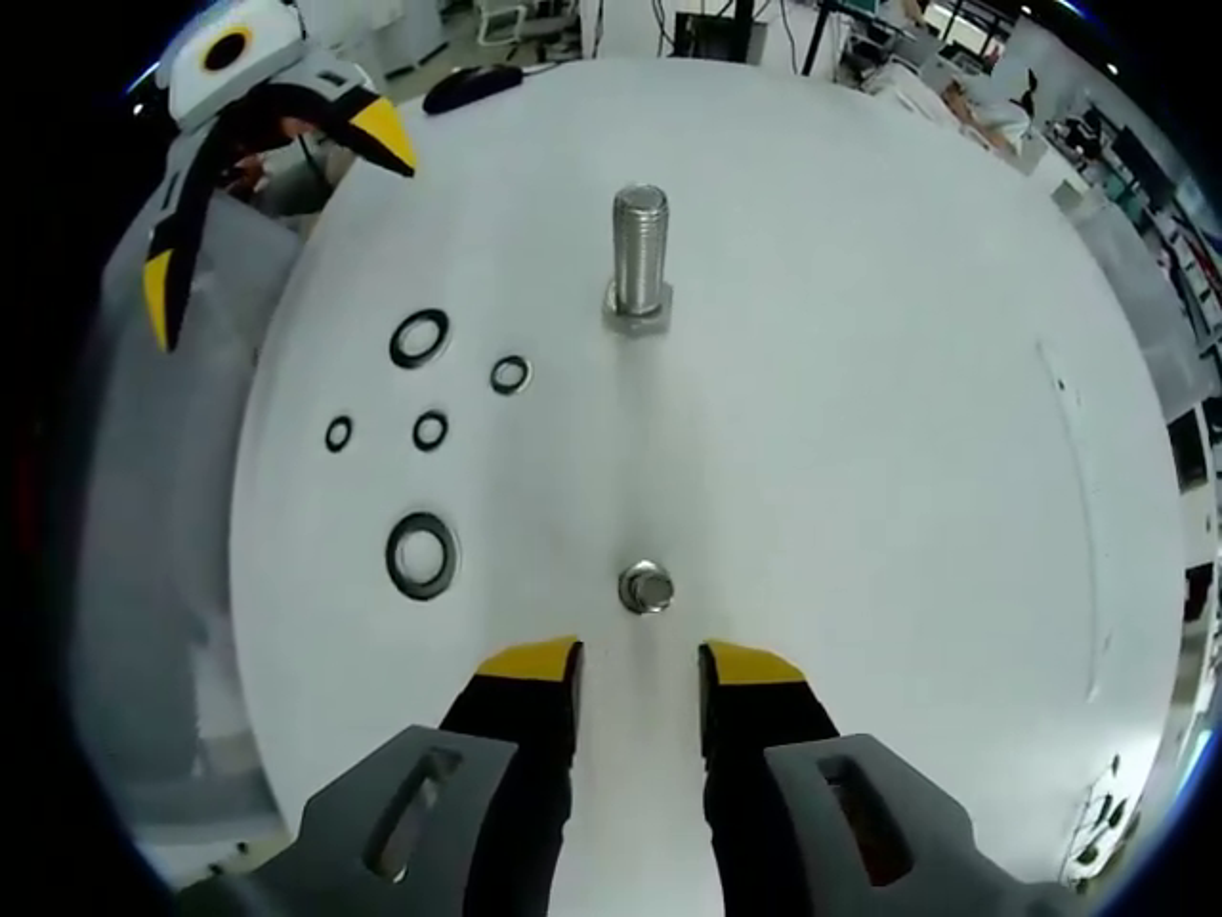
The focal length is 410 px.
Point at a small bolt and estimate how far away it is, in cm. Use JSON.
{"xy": [648, 587], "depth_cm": 14.2}
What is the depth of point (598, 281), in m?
0.180
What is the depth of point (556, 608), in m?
0.141
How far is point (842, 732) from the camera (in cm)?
12.3
